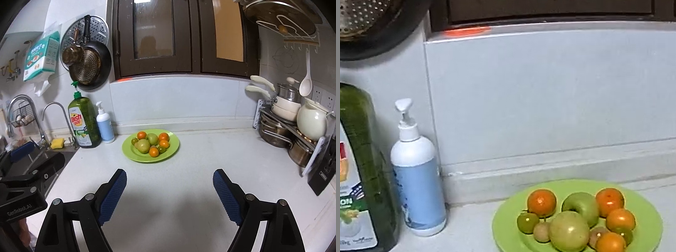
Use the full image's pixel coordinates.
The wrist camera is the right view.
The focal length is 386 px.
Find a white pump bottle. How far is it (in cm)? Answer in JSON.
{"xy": [418, 175], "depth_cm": 47.4}
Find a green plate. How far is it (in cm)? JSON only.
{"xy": [636, 247], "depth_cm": 45.3}
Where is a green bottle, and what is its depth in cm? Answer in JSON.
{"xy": [342, 175], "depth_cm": 41.8}
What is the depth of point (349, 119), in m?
0.40
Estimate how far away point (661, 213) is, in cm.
54.2
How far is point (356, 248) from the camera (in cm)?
46.2
